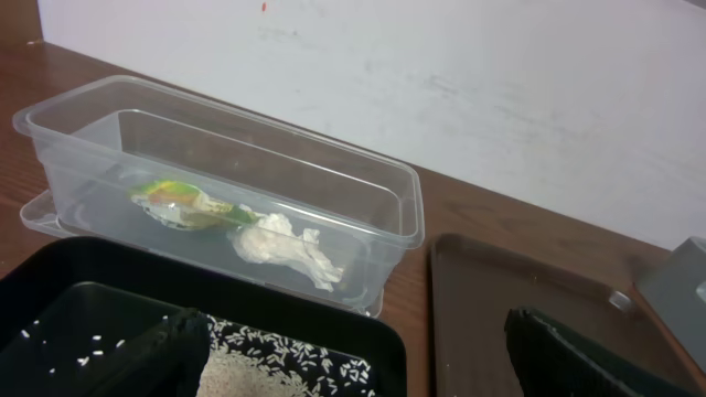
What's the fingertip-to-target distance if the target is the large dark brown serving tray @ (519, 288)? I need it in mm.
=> 398 millimeters
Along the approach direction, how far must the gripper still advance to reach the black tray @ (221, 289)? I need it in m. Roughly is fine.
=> 0.15 meters
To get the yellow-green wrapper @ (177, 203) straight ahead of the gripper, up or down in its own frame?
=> down
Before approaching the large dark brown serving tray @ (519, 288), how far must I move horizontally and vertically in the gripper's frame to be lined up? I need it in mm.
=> 197 millimeters right, then 215 millimeters down
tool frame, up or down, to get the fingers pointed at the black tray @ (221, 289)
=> down
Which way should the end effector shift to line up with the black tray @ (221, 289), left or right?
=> left
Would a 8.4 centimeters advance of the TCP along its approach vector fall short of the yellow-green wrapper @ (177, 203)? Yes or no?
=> yes
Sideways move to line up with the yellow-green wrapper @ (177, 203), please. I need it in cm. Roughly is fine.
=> 14 centimeters left
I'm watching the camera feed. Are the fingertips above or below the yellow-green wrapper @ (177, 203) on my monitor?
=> below
